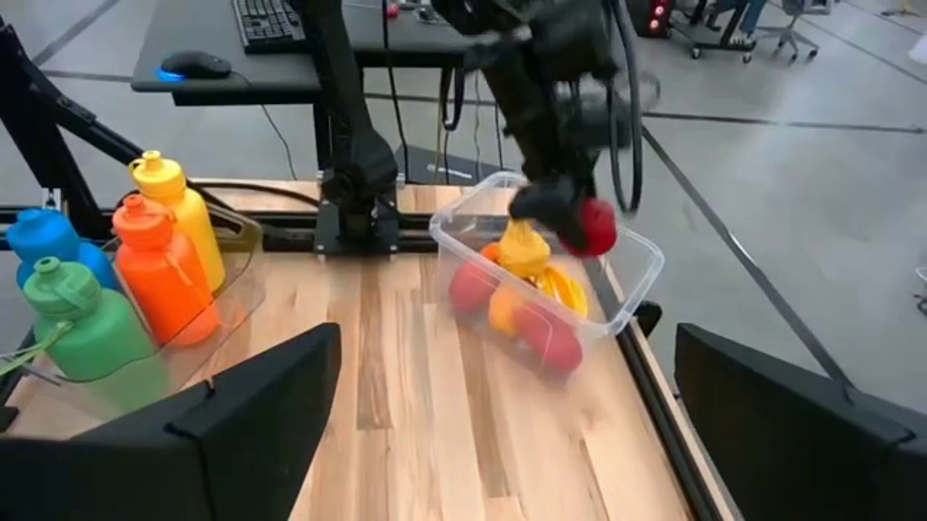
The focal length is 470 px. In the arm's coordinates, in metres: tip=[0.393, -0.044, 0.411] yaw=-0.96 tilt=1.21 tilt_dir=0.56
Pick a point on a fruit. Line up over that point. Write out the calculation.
Fruit: pixel (594, 226)
Spot straight below the gripper: below the image
Error right in the image ≈ 0.144 m
Error up in the image ≈ 0.308 m
Image right, in the arm's axes = (cos(yaw), sin(yaw)) = (cos(-0.96), sin(-0.96)) = (0.574, -0.819)
Image up, in the arm's axes = (-sin(yaw), cos(yaw)) = (0.819, 0.574)
Move = error right × image right + error up × image up = 0.144 × (0.574, -0.819) + 0.308 × (0.819, 0.574) = (0.335, 0.059) m
Target = tip + move = (0.393, -0.044) + (0.335, 0.059) = (0.728, 0.015) m
Distance to move = √(0.335² + 0.059²) = 0.340 m
Lined up to begin with (within 0.02 m)? 0.340 ≥ 0.02, so no
